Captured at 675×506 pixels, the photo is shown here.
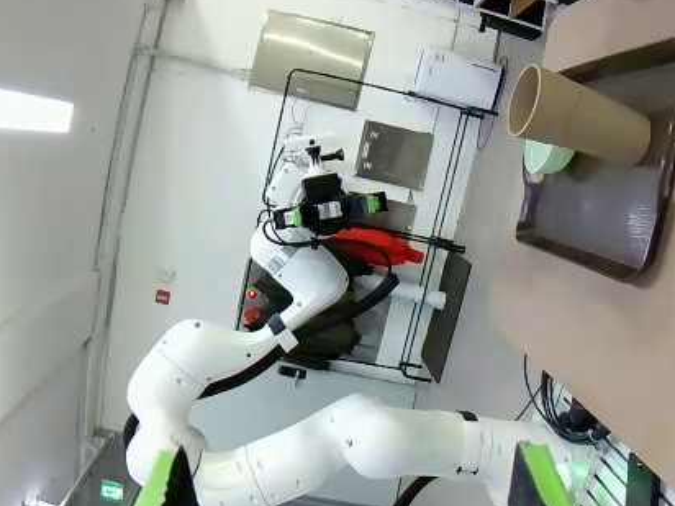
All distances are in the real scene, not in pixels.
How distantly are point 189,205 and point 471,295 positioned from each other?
85.13 inches

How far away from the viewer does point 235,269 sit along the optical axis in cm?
446.2

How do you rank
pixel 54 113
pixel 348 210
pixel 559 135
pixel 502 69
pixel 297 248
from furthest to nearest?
pixel 502 69
pixel 54 113
pixel 297 248
pixel 348 210
pixel 559 135

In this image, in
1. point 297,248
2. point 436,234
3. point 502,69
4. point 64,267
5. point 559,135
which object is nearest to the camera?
point 559,135

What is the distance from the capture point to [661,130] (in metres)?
0.608

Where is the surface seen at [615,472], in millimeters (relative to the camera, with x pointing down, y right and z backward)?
(315, 407, -761)

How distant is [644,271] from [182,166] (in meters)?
4.073

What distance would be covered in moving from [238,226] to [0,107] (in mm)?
2278

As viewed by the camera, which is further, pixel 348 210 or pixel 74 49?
pixel 74 49

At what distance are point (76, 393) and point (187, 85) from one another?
2385 mm

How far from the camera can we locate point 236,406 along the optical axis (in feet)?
14.431

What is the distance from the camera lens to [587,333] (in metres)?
0.700

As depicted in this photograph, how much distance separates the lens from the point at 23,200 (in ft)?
8.906

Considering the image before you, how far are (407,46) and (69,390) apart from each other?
3.432m

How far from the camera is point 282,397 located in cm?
437.8

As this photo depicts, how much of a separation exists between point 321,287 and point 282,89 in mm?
3517

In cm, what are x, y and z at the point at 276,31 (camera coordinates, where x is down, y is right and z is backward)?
(-163.1, -45.1, -416.7)

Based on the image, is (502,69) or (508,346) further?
(502,69)

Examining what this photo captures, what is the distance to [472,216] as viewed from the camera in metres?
4.108

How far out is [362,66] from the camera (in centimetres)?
420.7

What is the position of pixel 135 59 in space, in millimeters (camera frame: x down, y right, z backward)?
(-1387, -1431, -3921)

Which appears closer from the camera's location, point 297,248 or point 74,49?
point 297,248

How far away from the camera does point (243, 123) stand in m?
4.281
